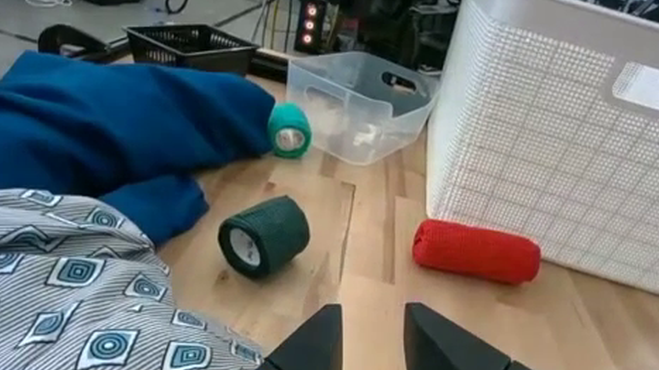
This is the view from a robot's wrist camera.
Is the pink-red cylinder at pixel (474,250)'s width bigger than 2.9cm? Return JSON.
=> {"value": true}
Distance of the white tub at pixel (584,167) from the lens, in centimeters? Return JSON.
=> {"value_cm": 37.4}
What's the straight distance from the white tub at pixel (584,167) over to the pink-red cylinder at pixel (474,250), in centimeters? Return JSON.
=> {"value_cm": 11.4}
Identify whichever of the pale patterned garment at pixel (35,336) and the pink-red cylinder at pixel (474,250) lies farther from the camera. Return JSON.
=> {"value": "pink-red cylinder"}
